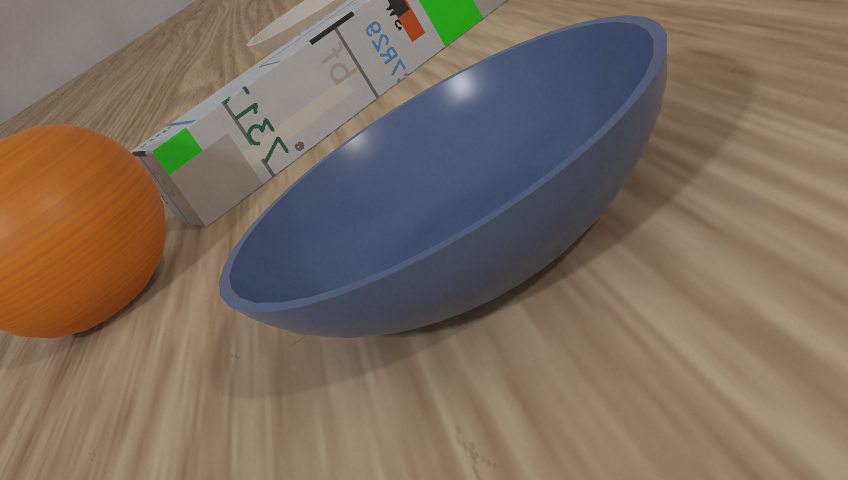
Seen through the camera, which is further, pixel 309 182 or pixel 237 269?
pixel 309 182

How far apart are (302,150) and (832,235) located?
0.973 feet

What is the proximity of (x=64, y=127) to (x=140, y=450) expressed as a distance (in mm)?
157

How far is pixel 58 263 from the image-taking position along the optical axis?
330 mm

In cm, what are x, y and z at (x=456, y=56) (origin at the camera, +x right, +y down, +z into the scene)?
(1.5, -8.3, 43.4)

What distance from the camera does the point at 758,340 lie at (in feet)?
0.493

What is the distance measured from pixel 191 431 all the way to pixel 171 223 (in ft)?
0.775

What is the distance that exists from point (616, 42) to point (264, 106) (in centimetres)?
21.8

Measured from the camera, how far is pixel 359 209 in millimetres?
269

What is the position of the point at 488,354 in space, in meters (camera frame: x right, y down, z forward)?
(0.013, 0.023, 0.192)

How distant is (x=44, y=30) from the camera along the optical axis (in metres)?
3.478

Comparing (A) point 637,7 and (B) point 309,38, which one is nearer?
(A) point 637,7

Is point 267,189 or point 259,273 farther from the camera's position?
point 267,189

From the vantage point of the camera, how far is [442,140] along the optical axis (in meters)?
0.276

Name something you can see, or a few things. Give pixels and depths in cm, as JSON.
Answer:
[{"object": "bowl", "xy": [456, 184], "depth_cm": 26.8}]

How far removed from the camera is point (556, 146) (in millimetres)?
252

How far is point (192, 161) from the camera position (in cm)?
40.6

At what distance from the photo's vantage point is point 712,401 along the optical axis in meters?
0.144
